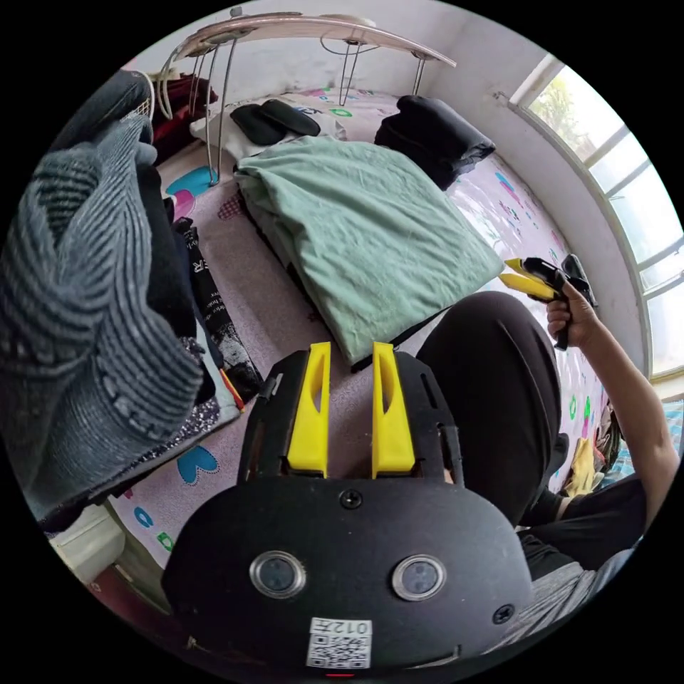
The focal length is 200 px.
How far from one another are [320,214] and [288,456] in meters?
0.250

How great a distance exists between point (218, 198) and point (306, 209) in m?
0.250

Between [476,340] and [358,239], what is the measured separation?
17.4 centimetres

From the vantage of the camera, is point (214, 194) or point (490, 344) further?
point (214, 194)

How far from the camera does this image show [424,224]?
0.253 metres

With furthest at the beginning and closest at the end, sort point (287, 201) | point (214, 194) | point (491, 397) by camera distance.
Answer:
point (214, 194) → point (287, 201) → point (491, 397)

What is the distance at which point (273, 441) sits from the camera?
0.067 meters

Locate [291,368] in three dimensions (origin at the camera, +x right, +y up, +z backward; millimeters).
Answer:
(-26, -10, -100)

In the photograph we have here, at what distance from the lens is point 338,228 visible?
0.217m

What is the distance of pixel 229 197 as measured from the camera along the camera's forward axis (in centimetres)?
28.7

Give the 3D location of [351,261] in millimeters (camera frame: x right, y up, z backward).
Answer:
(9, 97, -213)

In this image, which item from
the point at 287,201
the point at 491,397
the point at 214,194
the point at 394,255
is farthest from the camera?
the point at 214,194

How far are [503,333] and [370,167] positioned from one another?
313 millimetres

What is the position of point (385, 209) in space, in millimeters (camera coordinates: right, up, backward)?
(59, 194, -242)

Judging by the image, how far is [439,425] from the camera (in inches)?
2.88

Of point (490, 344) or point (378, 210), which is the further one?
point (378, 210)

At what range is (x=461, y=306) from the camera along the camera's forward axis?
175 mm

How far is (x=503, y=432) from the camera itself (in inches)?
4.78

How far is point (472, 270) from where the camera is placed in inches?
10.17

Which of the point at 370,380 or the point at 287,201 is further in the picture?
the point at 370,380

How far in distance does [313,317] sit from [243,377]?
0.121 m

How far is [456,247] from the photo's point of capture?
259 mm
